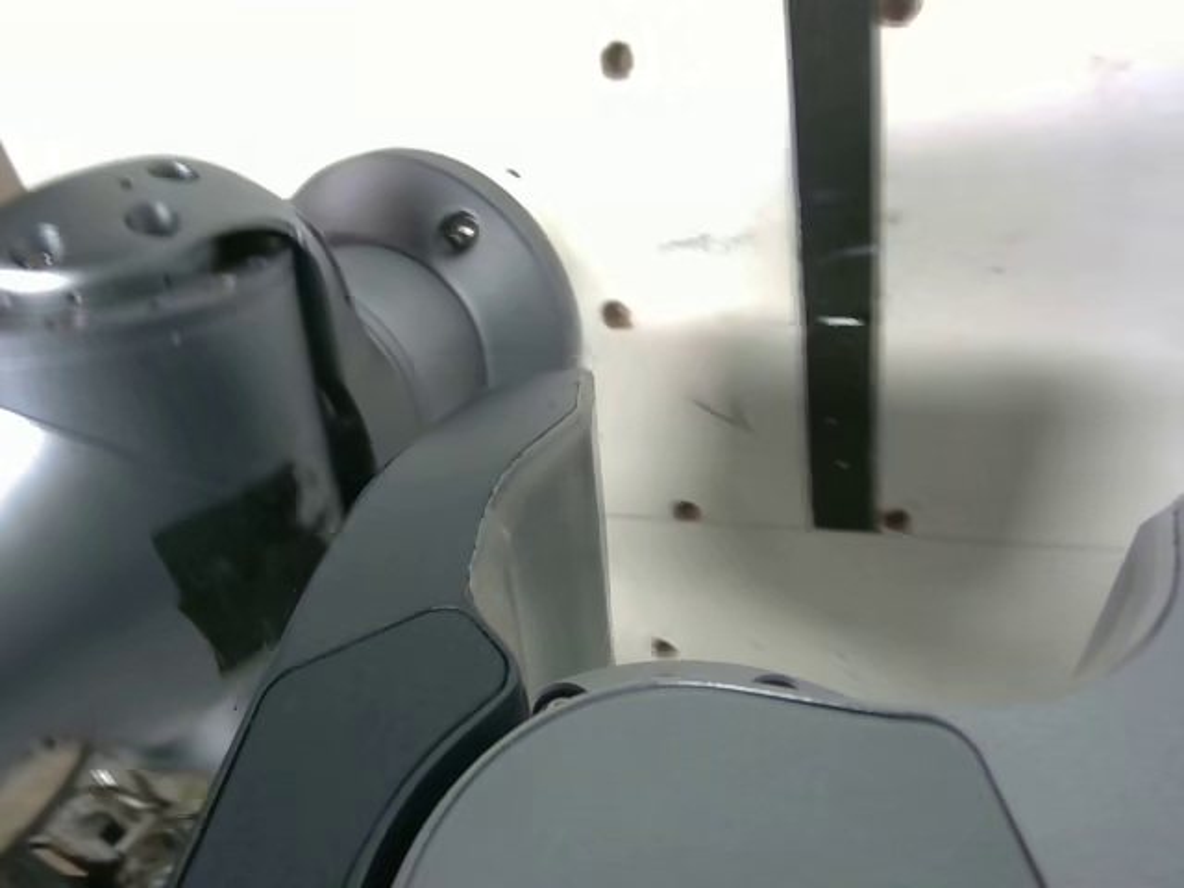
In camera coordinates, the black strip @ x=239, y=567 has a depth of 13 centimeters.
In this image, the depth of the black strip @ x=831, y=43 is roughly 16 centimeters.
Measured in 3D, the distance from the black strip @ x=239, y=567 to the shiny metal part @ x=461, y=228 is 11 centimeters.
